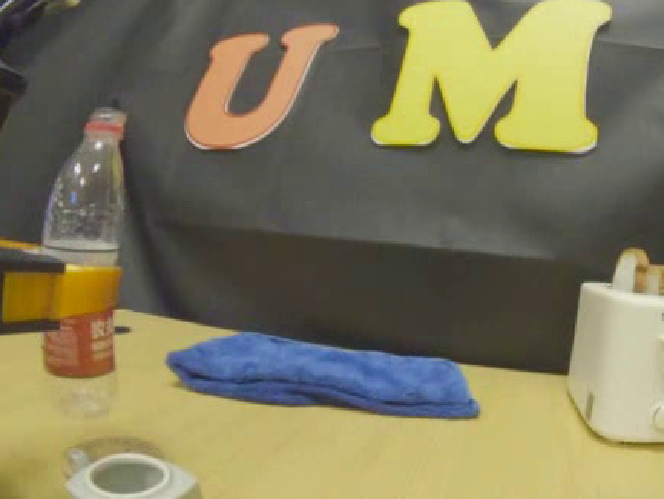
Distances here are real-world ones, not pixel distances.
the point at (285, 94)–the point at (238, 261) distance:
333 millimetres.
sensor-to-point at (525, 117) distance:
685 millimetres.
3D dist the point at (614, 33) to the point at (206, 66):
741 millimetres.
